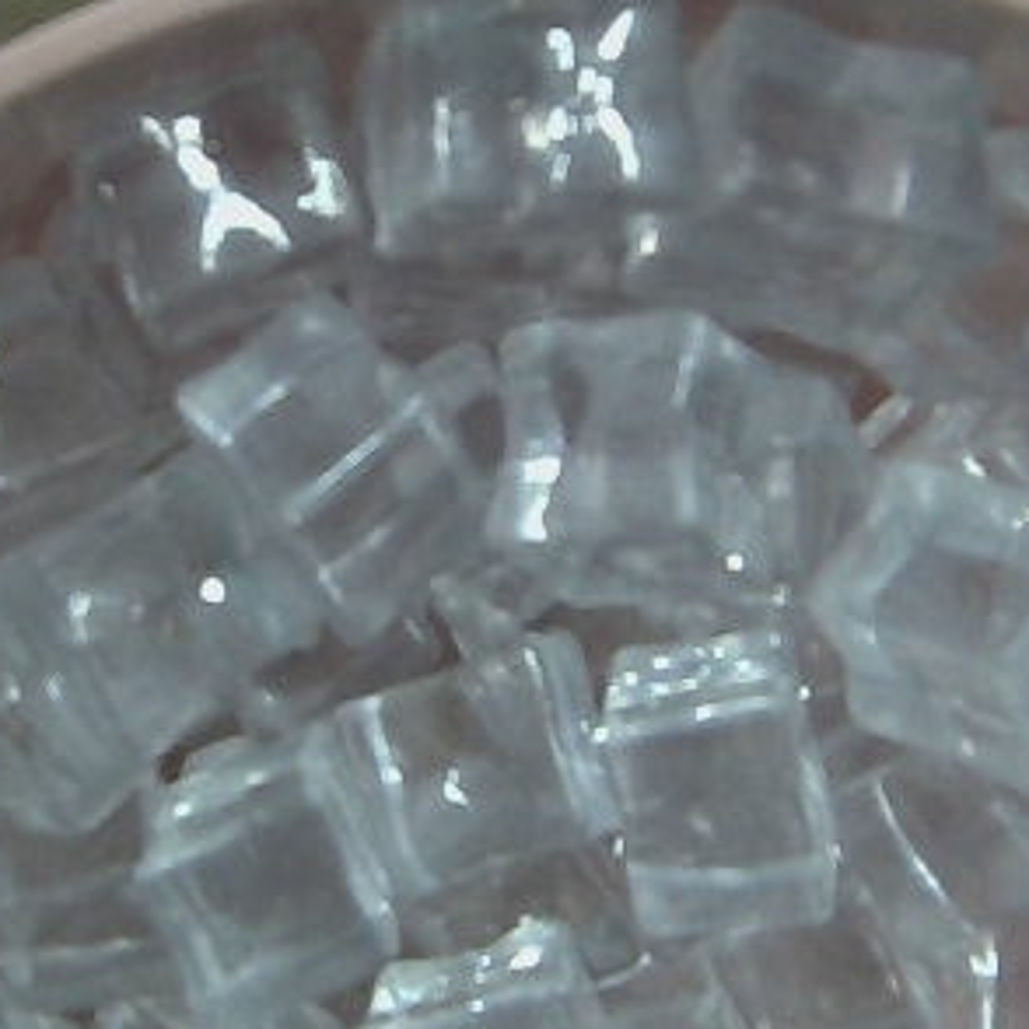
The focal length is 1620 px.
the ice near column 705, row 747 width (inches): 0.8
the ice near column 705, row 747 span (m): 0.031
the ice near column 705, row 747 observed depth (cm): 16.7
